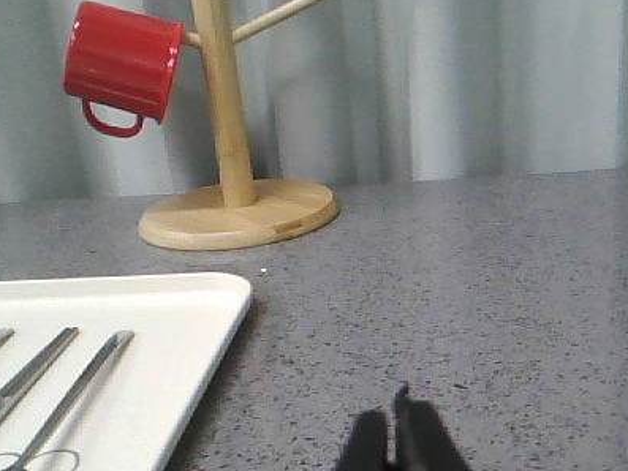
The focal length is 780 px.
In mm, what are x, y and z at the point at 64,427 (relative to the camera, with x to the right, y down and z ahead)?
(-105, 81, 340)

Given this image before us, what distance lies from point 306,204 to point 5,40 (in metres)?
0.304

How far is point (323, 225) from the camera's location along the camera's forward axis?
0.572 metres

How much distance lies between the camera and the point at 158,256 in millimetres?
540

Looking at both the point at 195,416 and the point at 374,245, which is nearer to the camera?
the point at 195,416

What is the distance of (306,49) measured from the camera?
2.126 feet

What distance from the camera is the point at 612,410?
0.998 ft

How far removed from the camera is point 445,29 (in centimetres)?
62.3

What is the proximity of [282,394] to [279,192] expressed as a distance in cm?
29.9

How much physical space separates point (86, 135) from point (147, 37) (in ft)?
0.695

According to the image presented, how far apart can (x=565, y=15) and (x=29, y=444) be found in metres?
0.503

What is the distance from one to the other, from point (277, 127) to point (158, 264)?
0.202m

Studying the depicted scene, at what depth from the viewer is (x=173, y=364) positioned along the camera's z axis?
1.261 ft

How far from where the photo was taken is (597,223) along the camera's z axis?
0.518 meters

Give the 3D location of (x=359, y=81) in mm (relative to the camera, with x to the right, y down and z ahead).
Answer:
(39, -131, 666)

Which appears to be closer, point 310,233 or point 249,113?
point 310,233

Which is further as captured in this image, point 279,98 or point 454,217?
point 279,98

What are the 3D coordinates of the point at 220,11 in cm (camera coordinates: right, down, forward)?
(-6.4, -15.6, 55.7)

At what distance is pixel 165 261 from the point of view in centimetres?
52.8

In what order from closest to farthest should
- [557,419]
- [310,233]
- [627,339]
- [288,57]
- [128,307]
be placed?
[557,419], [627,339], [128,307], [310,233], [288,57]

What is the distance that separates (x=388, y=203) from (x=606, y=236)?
0.180 m

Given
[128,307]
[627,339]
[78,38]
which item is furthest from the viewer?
[78,38]

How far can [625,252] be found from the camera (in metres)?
0.465
